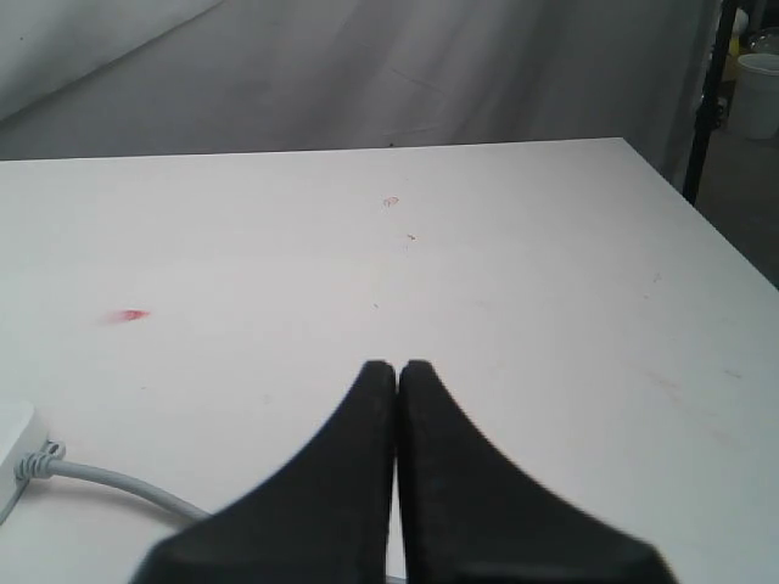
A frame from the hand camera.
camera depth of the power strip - 301 mm
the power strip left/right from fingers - 181 mm to the left
